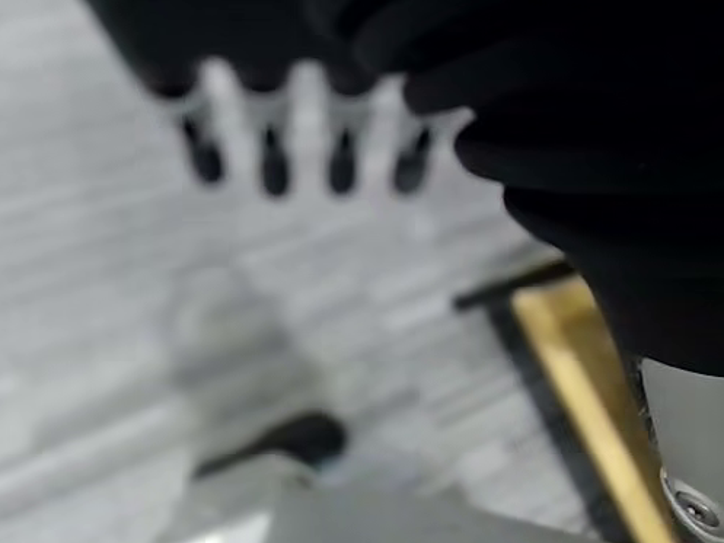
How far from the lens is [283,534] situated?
261 millimetres

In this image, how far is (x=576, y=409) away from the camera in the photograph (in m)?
0.515

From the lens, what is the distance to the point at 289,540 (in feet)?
0.831

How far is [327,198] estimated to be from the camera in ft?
1.948

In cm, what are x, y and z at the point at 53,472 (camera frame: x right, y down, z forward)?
(-31.4, 20.4, 44.5)

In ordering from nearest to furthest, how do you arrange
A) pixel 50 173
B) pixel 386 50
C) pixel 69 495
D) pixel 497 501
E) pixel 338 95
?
pixel 386 50
pixel 338 95
pixel 69 495
pixel 50 173
pixel 497 501

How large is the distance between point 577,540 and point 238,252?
17.40 inches

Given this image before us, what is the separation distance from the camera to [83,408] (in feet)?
1.524

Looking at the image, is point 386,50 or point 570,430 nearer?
point 386,50

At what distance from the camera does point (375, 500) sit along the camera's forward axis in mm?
263

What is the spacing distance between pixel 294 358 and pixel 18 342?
294mm

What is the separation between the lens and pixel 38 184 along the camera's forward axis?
0.500m

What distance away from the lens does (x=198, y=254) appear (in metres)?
0.532

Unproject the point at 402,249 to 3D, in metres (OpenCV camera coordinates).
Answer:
(0.053, -0.029, 0.609)

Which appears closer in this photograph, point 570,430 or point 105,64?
point 105,64

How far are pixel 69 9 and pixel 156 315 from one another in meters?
0.407

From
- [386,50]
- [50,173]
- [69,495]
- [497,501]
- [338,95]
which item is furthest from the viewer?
[497,501]

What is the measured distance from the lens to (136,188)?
20.79 inches

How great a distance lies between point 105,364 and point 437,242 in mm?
431

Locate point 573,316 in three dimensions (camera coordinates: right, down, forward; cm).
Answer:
(23.4, 5.0, 52.7)

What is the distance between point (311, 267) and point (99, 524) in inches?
13.83

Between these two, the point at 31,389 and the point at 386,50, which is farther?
the point at 31,389

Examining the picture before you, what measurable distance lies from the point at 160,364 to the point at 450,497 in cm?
37.2
